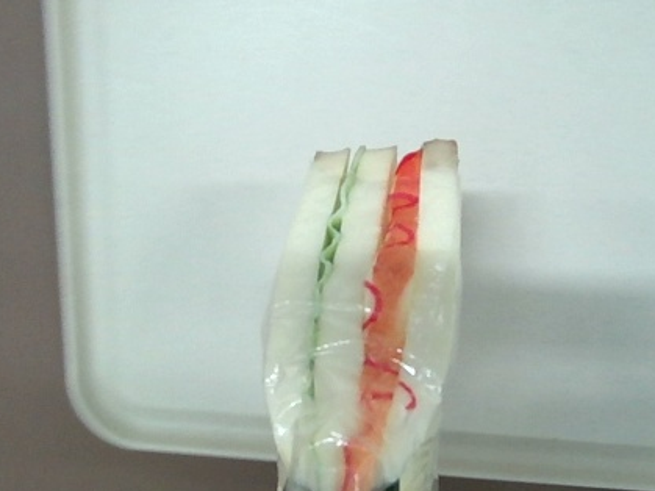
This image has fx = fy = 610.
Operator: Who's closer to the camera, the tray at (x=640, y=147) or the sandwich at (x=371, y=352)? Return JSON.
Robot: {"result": "sandwich"}
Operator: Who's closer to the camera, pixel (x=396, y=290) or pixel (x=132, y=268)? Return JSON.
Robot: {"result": "pixel (x=396, y=290)"}
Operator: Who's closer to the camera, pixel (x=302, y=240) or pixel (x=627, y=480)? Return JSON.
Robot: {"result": "pixel (x=302, y=240)"}
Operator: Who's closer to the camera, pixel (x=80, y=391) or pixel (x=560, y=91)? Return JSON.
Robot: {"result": "pixel (x=560, y=91)"}
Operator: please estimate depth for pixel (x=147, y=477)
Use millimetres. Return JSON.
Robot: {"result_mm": 325}
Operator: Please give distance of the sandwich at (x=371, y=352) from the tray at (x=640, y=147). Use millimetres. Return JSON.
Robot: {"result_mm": 189}
